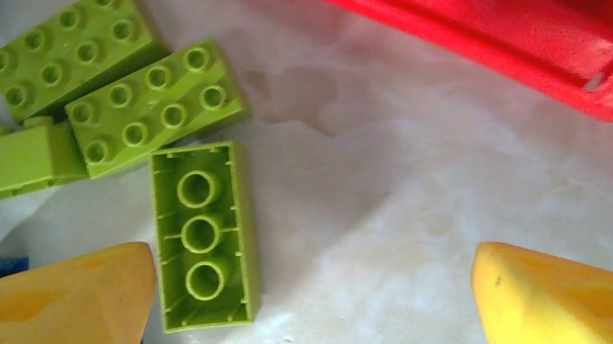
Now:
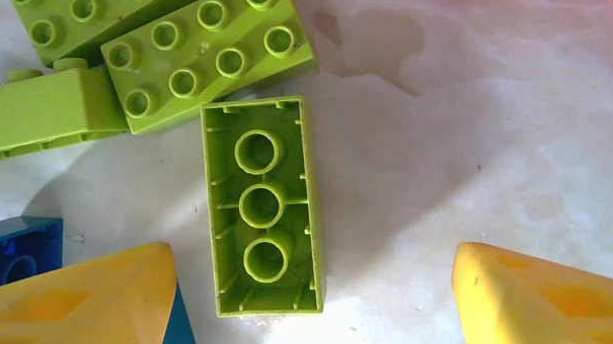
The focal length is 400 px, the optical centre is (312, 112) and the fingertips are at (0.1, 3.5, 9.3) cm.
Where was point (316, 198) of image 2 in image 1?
[247, 225]
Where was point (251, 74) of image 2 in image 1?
[191, 125]
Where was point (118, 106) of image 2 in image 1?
[79, 156]
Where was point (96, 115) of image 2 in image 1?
[60, 164]
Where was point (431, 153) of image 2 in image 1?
[346, 184]
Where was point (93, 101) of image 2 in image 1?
[58, 152]
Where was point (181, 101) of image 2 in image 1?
[133, 149]
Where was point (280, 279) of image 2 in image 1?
[217, 297]
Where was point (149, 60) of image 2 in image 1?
[106, 116]
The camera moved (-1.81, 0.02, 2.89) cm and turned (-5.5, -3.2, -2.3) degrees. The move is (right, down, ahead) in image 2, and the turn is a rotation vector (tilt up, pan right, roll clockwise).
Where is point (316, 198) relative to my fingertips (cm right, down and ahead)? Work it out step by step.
Match in image 1: (247, 225)
Lens distortion: small
With the camera's turn undone = (247, 225) rotated by (5.5, 3.2, 2.3) degrees = (267, 182)
Disparity in x = 267 - 316 = -49 px
Pixels from centre = 267 - 312 = -45 px
Depth = (focal length * move right - pixels from centre * move ahead) / disparity = (400 * (-1.81) - (-45) * 2.89) / (-49) = (-724 - (-130.05)) / (-49) = -593.95 / (-49) = 12.1 cm
Right of the camera = (x - centre x) * depth / focal length = (316 - 312) * 12.1 / 400 = 0.1 cm
Down from the camera = (y - centre y) * depth / focal length = (198 - 112) * 12.1 / 400 = 2.6 cm
From the fingertips = (right, down, depth) - fingertips = (0.1, 2.6, 12.1) - (0.1, 3.5, 9.3) = (0.0, -0.9, 2.8) cm
Between the fingers? no
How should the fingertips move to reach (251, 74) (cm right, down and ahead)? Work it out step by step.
Match in image 1: (191, 125)
Lens distortion: small
With the camera's turn undone = (191, 125) rotated by (5.5, 3.2, 2.3) degrees = (215, 82)
Disparity in x = 215 - 251 = -36 px
Pixels from centre = 215 - 312 = -97 px
Depth = (focal length * move right - pixels from centre * move ahead) / disparity = (400 * (-1.81) - (-97) * 2.89) / (-36) = (-724 - (-280.33)) / (-36) = -443.67 / (-36) = 12.3 cm
Right of the camera = (x - centre x) * depth / focal length = (251 - 312) * 12.3 / 400 = -1.9 cm
Down from the camera = (y - centre y) * depth / focal length = (74 - 112) * 12.3 / 400 = -1.2 cm
From the fingertips = (right, down, depth) - fingertips = (-1.9, -1.2, 12.3) - (0.1, 3.5, 9.3) = (-2.0, -4.7, 3.0) cm
Between the fingers? no
